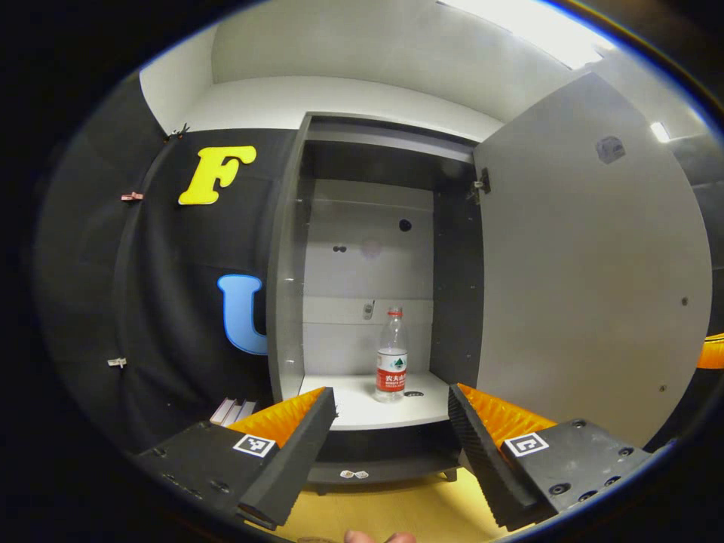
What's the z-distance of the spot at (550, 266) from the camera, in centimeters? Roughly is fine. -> 25 centimeters.
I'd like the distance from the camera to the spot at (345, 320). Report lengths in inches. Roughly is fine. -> About 25 inches.
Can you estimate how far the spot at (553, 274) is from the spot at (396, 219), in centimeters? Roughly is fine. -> Just about 50 centimeters.
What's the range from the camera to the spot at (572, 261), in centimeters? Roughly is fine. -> I'd estimate 21 centimeters.
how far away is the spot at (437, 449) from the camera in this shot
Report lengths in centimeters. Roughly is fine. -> About 45 centimeters.
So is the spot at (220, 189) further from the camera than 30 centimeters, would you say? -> yes
